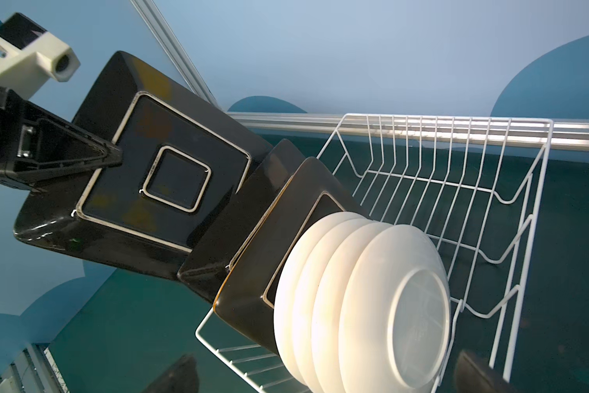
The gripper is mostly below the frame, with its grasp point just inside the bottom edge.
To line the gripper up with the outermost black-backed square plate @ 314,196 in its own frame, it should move 0.3 cm to the left and 3.5 cm down.
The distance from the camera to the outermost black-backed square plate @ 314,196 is 31.2 cm.
